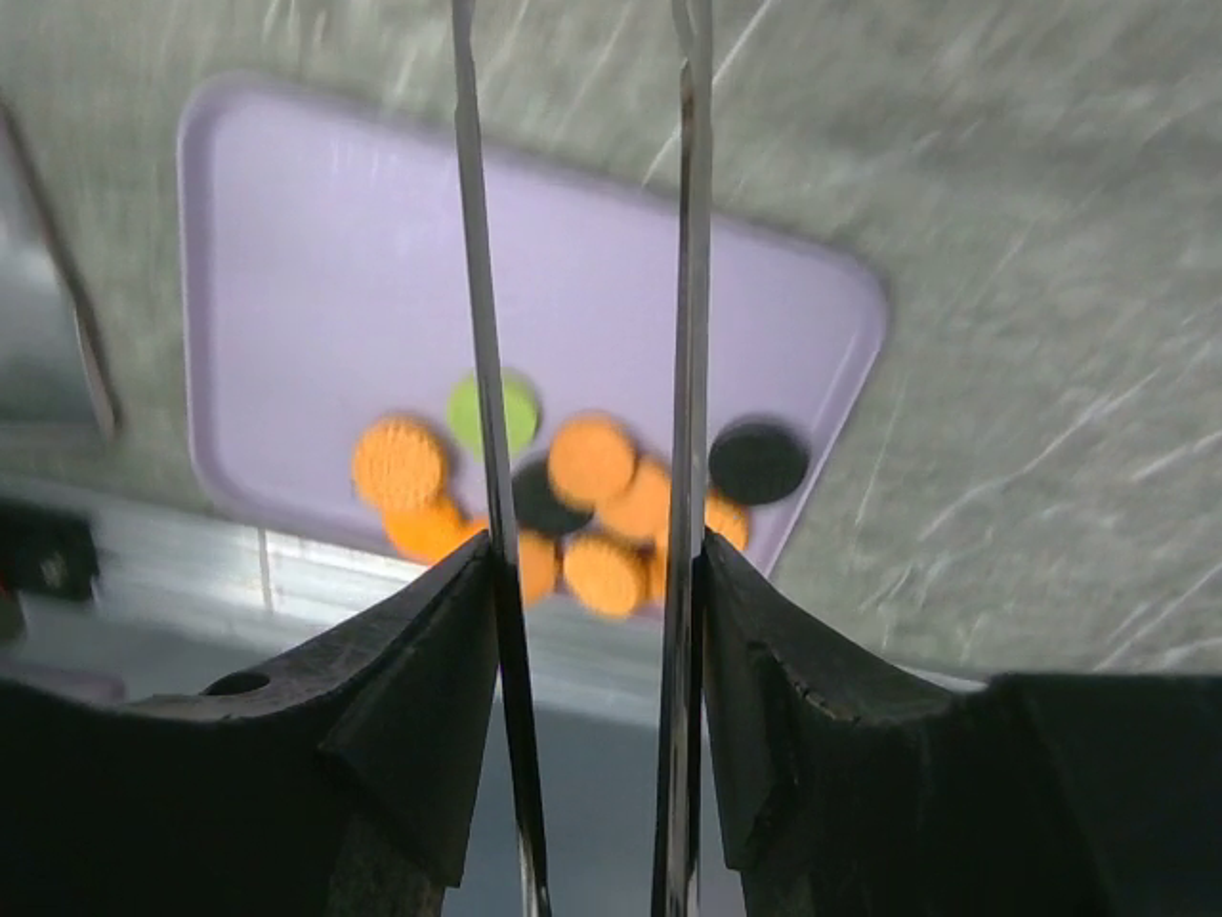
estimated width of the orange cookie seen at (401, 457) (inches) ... 1.9
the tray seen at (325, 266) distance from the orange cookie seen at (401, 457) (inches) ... 3.8
